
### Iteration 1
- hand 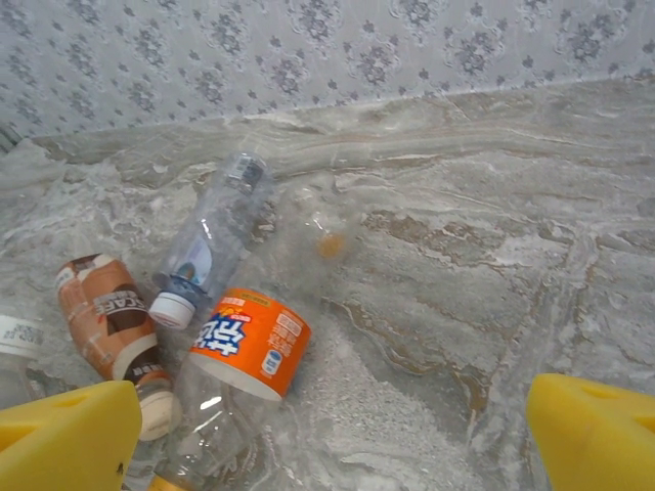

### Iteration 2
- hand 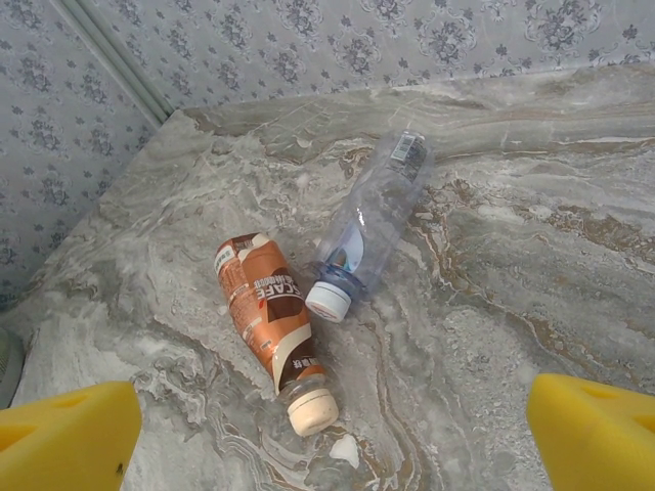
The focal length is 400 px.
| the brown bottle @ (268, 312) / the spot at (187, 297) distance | 16 cm |
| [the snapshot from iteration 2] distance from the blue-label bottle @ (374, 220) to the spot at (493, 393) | 15 cm |
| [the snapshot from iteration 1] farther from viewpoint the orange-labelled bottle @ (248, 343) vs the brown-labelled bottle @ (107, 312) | the brown-labelled bottle |
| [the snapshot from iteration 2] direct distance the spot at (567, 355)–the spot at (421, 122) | 29 cm |
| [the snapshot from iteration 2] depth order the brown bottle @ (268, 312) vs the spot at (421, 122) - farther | the spot at (421, 122) |
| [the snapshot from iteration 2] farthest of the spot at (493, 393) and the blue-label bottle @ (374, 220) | the blue-label bottle @ (374, 220) |
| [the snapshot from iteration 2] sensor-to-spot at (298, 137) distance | 51 cm |
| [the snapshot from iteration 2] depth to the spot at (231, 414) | 31 cm |
